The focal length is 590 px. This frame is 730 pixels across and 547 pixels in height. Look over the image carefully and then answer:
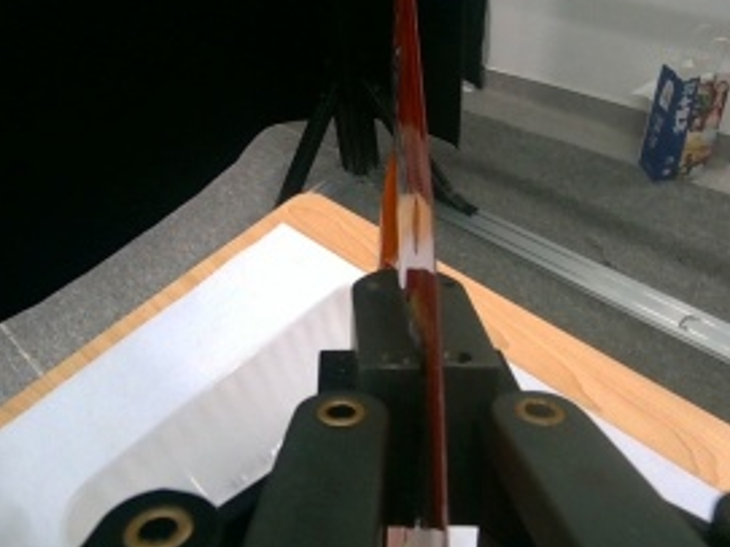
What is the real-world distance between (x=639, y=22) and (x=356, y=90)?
2.343ft

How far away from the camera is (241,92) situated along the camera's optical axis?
4.665 feet

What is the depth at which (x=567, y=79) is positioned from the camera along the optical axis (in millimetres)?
1700

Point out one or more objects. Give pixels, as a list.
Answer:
- bag (408,163)

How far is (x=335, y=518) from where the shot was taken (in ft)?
0.178

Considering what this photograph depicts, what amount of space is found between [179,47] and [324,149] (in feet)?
2.033

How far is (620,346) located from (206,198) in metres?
1.144

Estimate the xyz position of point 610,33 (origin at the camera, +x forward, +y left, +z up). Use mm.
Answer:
(1530, -633, 620)

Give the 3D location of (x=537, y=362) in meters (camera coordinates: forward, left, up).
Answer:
(0.463, -0.135, -0.070)

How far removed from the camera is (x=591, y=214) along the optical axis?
145.6 cm

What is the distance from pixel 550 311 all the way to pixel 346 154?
71.6cm

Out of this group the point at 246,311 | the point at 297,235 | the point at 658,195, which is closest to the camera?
the point at 246,311

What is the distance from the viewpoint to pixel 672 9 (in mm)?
1386

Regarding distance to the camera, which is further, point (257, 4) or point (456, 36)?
point (257, 4)

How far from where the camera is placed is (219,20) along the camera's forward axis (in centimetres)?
127.7

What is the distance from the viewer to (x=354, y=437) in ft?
0.215

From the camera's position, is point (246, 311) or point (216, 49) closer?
point (246, 311)

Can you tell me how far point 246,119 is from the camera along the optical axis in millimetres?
1480
